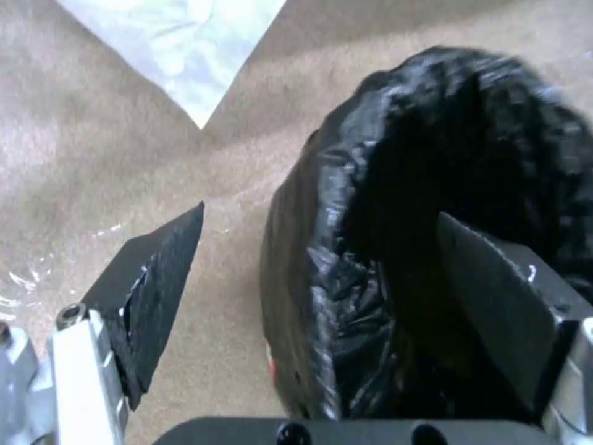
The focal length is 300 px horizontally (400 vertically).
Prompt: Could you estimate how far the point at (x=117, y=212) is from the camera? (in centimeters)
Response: 37.9 cm.

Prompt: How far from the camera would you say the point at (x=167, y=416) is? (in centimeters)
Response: 35.2 cm.

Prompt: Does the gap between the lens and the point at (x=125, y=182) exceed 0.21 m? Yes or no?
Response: Yes.

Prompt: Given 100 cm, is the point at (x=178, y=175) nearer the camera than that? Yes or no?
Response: Yes.

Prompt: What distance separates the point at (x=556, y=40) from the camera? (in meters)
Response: 0.666 m.

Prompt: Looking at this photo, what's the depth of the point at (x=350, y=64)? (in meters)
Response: 0.515 m.

